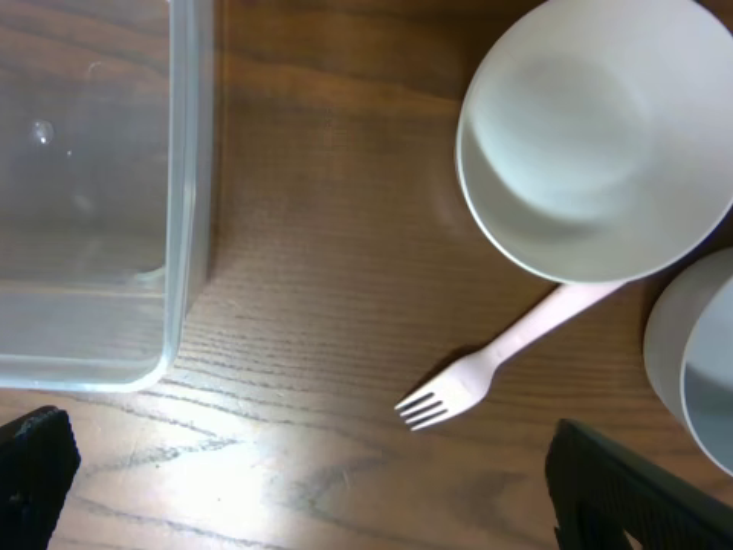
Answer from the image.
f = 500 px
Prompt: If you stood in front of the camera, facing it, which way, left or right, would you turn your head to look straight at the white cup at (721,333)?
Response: left

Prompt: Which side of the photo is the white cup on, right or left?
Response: right

